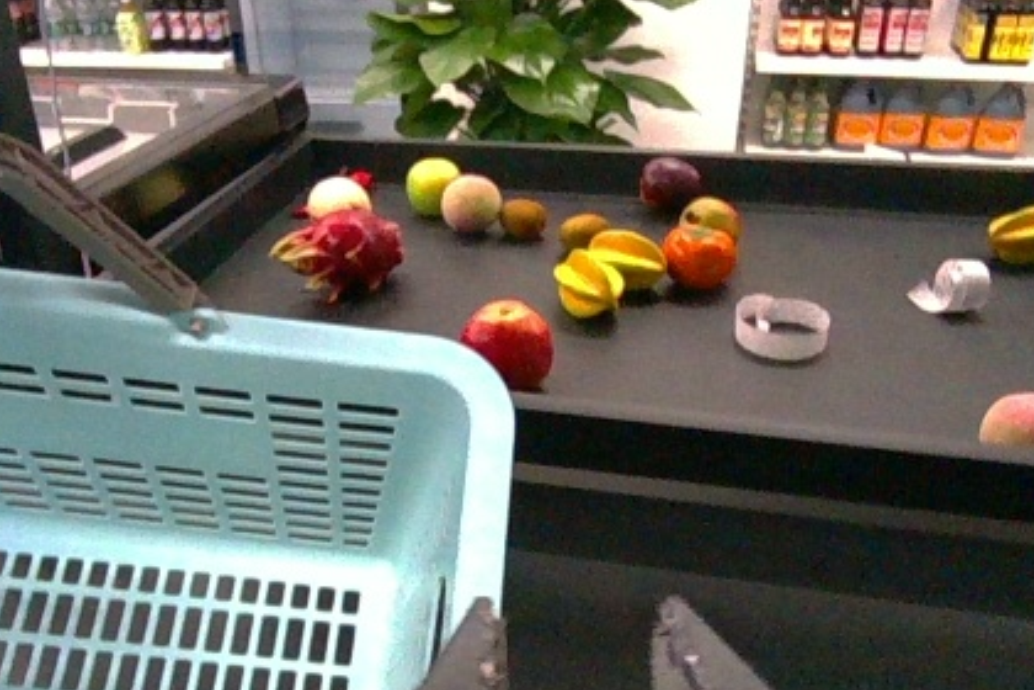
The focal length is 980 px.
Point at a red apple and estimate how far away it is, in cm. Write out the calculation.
Location: (510, 333)
Edges: (479, 308), (547, 372)
Apparent size = sqrt((547 - 479)**2 + (372 - 308)**2) = 93 px
Physical size ~ 9.3 cm
Depth = focal length * physical size / apparent size = 980 * 9.3 / 93 = 98.0 cm
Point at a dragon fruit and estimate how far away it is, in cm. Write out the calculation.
Location: (345, 252)
Edges: (323, 217), (358, 287)
Apparent size = sqrt((358 - 323)**2 + (287 - 217)**2) = 78 px
Physical size ~ 9.2 cm
Depth = focal length * physical size / apparent size = 980 * 9.2 / 78 = 115.6 cm
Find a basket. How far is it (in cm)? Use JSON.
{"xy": [242, 513], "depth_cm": 48.2}
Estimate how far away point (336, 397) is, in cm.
39.0
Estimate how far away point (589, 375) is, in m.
1.012
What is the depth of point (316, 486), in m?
0.451
